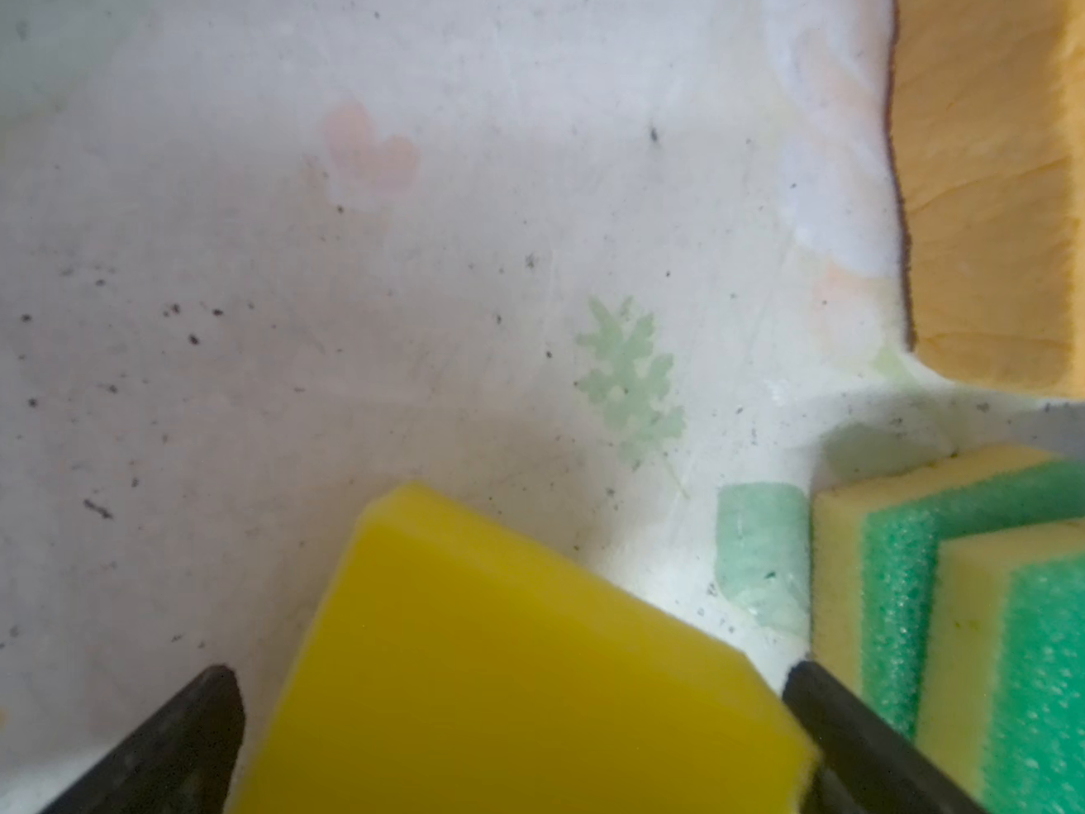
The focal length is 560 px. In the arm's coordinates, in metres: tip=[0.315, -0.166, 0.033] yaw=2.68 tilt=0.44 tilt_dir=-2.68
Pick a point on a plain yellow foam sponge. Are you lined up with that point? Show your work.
Plain yellow foam sponge: pixel (1082, 20)
Where the gripper would land: (480, 631)
Error right in the picture ≈ 0.101 m
Error up in the picture ≈ 0.108 m
Picture right, in the arm's axes = (cos(yaw), sin(yaw)) = (cos(2.68), sin(2.68)) = (-0.895, 0.445)
Picture up, in the arm's axes = (-sin(yaw), cos(yaw)) = (-0.445, -0.895)
Move = error right × picture right + error up × picture up = 0.101 × (-0.895, 0.445) + 0.108 × (-0.445, -0.895) = (-0.138, -0.052) m
Target = tip + move = (0.315, -0.166) + (-0.138, -0.052) = (0.177, -0.218) m
Length of the move = √((-0.138)² + (-0.052)²) = 0.147 m
Lined up (within 0.02 m)? 0.147 ≥ 0.02, so no
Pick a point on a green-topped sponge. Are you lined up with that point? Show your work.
Green-topped sponge: pixel (878, 522)
Where the gripper would land: (480, 631)
Error right in the picture ≈ 0.085 m
Error up in the picture ≈ 0.019 m
Picture right, in the arm's axes = (cos(yaw), sin(yaw)) = (cos(2.68), sin(2.68)) = (-0.895, 0.445)
Picture up, in the arm's axes = (-sin(yaw), cos(yaw)) = (-0.445, -0.895)
Move = error right × picture right + error up × picture up = 0.085 × (-0.895, 0.445) + 0.019 × (-0.445, -0.895) = (-0.085, 0.021) m
Target = tip + move = (0.315, -0.166) + (-0.085, 0.021) = (0.230, -0.145) m
Length of the move = √((-0.085)² + 0.021²) = 0.088 m
Lined up (within 0.02 m)? 0.088 ≥ 0.02, so no
